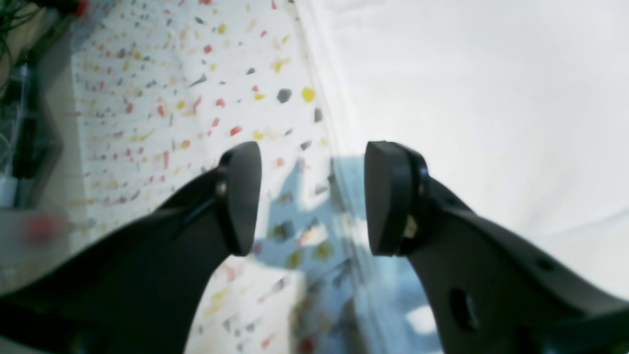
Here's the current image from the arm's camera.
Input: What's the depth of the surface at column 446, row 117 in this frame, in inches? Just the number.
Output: 6.6
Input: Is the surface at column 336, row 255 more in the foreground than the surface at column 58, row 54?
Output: Yes.
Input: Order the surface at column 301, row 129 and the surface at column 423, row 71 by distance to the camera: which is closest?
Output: surface at column 423, row 71
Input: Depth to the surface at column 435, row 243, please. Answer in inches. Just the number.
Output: 3.1
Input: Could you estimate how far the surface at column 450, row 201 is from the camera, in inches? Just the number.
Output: 3.2
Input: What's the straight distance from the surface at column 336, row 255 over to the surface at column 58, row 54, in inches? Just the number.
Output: 24.8
